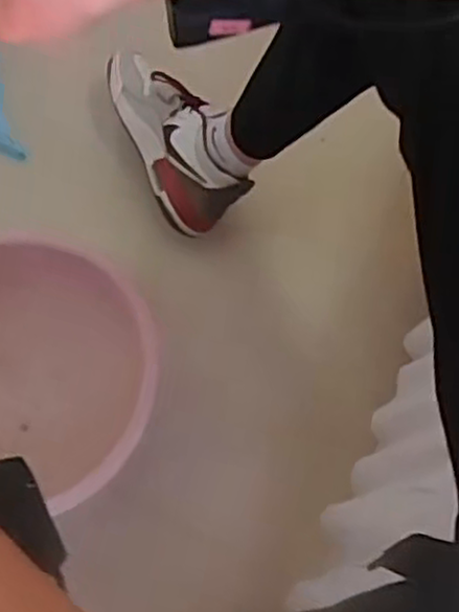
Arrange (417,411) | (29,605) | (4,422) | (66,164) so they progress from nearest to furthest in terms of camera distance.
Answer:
(29,605) → (417,411) → (4,422) → (66,164)

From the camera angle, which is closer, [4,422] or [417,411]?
[417,411]

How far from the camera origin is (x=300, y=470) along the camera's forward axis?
3.637ft

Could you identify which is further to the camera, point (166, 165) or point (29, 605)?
point (166, 165)

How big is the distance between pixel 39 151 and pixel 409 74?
59.4 centimetres

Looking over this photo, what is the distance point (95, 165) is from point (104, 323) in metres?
0.24

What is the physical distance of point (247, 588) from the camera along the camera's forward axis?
3.482ft

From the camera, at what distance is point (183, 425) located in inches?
42.98

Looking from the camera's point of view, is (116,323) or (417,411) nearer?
(417,411)

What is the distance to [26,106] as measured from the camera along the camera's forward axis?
3.434ft

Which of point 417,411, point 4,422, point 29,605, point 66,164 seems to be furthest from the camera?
point 66,164

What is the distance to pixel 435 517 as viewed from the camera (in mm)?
676

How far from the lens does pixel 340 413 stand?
1113mm

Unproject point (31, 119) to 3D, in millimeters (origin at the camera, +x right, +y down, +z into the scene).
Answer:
(-282, -265, 1053)

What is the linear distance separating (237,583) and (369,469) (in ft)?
0.94

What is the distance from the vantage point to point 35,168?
106.1 cm

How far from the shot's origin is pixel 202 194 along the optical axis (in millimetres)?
1045

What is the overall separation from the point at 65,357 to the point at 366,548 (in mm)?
462

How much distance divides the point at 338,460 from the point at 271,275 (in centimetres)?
28.0

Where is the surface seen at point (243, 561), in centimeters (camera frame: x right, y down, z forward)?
(1.7, 34.9, 107.1)

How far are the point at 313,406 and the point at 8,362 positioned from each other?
436mm

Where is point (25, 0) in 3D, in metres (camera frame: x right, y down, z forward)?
(-0.109, -0.163, 0.390)

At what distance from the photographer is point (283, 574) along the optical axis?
3.526 ft
